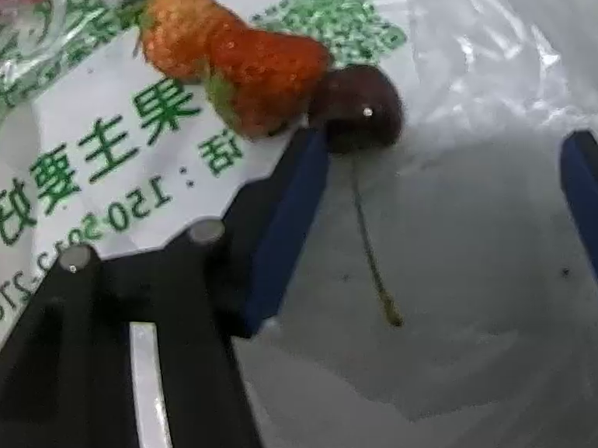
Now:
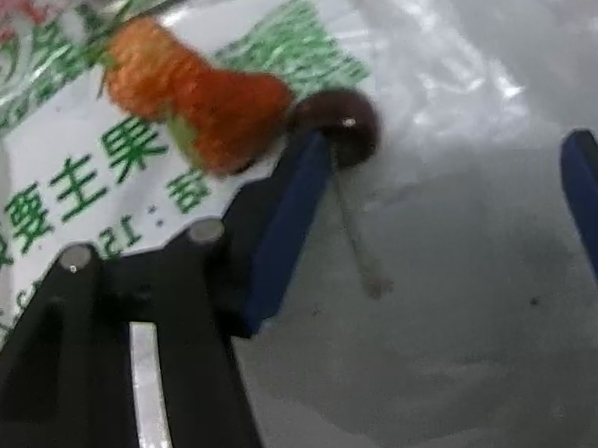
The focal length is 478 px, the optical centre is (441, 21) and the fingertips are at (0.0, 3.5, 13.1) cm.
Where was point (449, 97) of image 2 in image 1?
[488, 63]
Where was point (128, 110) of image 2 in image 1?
[163, 71]
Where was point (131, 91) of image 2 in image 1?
[167, 50]
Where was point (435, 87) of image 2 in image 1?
[474, 53]
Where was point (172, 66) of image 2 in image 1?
[210, 25]
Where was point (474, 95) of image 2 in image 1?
[514, 62]
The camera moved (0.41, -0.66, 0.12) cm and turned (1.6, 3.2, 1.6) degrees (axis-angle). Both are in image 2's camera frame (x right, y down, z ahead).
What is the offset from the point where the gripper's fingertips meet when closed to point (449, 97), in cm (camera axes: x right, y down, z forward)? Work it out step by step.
In image 1: (488, 63)
Lens distortion: small
Corrected for the turn = (488, 63) rotated by (-1.6, -3.2, -1.6) degrees = (463, 75)
Disparity in y = 75 - 97 = -22 px
Pixels from centre = 75 - 21 = 54 px
Depth = (focal length * move down - pixels from centre * move ahead) / disparity = (478 * (-0.66) - 54 * 0.12) / (-22) = (-315.48 - 6.48) / (-22) = -321.96 / (-22) = 14.6 cm
Right of the camera = (x - centre x) * depth / focal length = (449 - 441) * 14.6 / 478 = 0.2 cm
Down from the camera = (y - centre y) * depth / focal length = (97 - 21) * 14.6 / 478 = 2.3 cm
From the fingertips = (right, down, depth) - fingertips = (0.2, 2.3, 14.6) - (0.0, 3.5, 13.1) = (0.2, -1.2, 1.5) cm
Between the fingers? no
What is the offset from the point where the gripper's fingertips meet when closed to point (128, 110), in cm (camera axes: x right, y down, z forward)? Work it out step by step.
In image 1: (163, 71)
Lens distortion: too large to triangulate
Depth ≈ 12.6 cm
Right of the camera ≈ -9.9 cm
Down from the camera ≈ 2.8 cm
From the fingertips = (right, down, depth) - fingertips = (-9.9, 2.8, 12.6) - (0.0, 3.5, 13.1) = (-9.9, -0.7, -0.5) cm
Between the fingers? no
